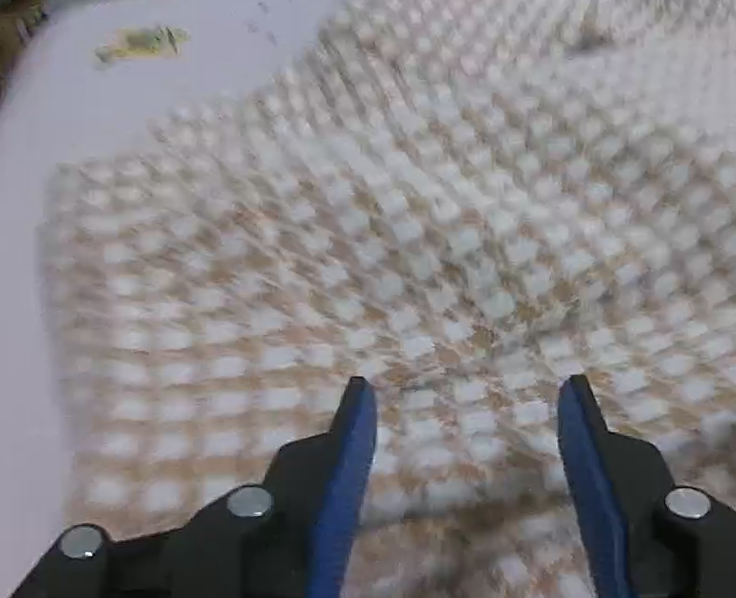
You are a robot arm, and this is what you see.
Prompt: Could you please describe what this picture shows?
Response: A gripper with dark, blue-lined fingers is positioned over a rumpled brown-and-white checked cloth lying on a pale surface with a small yellowish mark or print near the top left.

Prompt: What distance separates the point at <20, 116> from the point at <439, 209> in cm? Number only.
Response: 28.6

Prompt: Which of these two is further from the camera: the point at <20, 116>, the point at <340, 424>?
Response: point at <20, 116>

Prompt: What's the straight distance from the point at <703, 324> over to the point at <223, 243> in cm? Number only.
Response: 14.5

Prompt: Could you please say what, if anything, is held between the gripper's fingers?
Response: Nothing appears to be gripped.

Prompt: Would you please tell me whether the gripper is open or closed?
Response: It is open.

